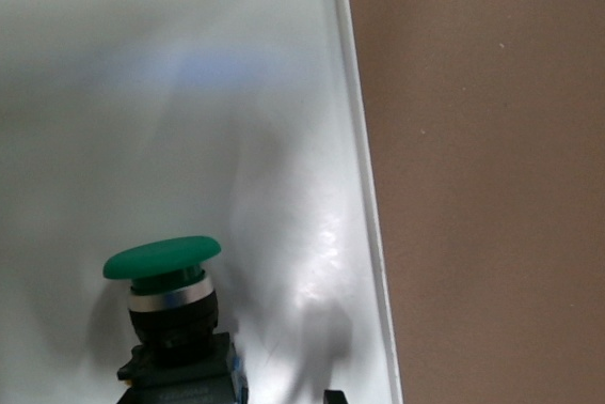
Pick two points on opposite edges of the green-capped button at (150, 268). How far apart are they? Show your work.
Actual size ≈ 3.6 cm
Edges: (112, 278), (219, 252)
Size in the image = √((219 - 112)² + (278 - 252)²) = 110 px
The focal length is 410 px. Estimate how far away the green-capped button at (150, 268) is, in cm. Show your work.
Distance from the camera = focal length × actual size / size in the image = 410 × 3.6 / 110 = 13.4 cm
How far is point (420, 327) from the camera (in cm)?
24.6
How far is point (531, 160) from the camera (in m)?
0.235
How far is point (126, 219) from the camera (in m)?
0.159
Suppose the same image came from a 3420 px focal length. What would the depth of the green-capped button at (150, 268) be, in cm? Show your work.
Distance from the camera = focal length × actual size / size in the image = 3420 × 3.6 / 110 = 111.9 cm
